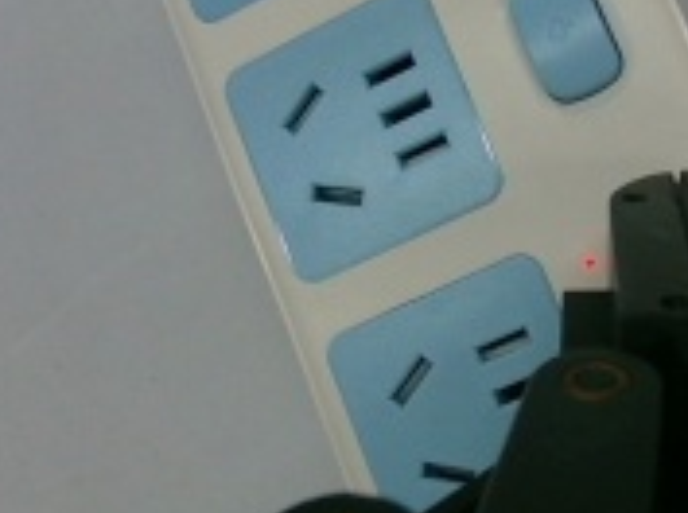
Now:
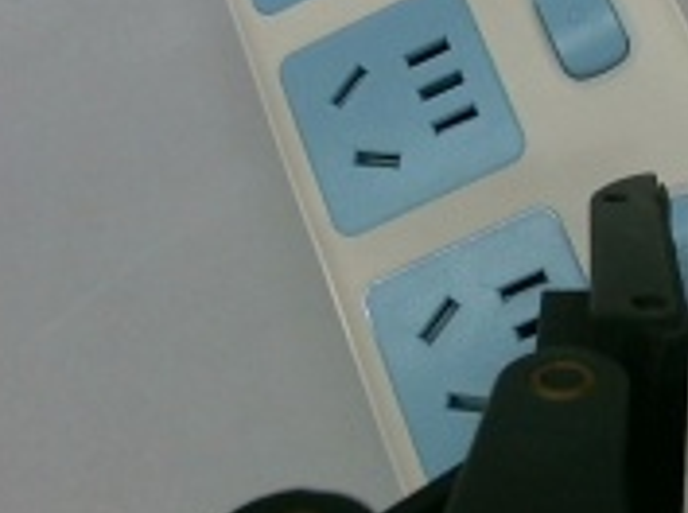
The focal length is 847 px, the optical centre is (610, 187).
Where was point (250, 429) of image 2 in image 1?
[233, 455]
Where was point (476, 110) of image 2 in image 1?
[446, 138]
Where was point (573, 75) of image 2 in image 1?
[557, 98]
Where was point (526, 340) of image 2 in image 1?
[511, 402]
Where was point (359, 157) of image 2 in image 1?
[318, 192]
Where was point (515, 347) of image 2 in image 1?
[498, 412]
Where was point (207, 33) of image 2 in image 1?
[164, 19]
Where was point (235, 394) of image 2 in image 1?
[215, 418]
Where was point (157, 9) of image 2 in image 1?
out of view
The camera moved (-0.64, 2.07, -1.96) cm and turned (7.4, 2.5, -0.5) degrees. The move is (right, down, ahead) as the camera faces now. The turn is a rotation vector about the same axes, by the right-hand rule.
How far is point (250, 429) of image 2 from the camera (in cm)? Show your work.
In image 1: (233, 455)
Lens distortion: small
Without the rotation = (233, 455) rotated by (-7.4, -2.5, 0.5) degrees = (164, 585)
Shift in y = 585 − 429 = 156 px
Pixels from centre = 585 − 187 = 398 px
Depth = (focal length × move down − pixels from centre × move ahead) / shift = (847 × 2.07 − 398 × (-1.96)) / 156 = (1753.29 − (-780.08)) / 156 = 2533.37 / 156 = 16.2 cm
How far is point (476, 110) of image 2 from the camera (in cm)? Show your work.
In image 1: (446, 138)
Lens distortion: small
Without the rotation = (446, 138) rotated by (-7.4, -2.5, 0.5) degrees = (407, 246)
Shift in y = 246 − 110 = 136 px
Pixels from centre = 246 − 187 = 59 px
Depth = (focal length × move down − pixels from centre × move ahead) / shift = (847 × 2.07 − 59 × (-1.96)) / 136 = (1753.29 − (-115.64)) / 136 = 1868.93 / 136 = 13.7 cm
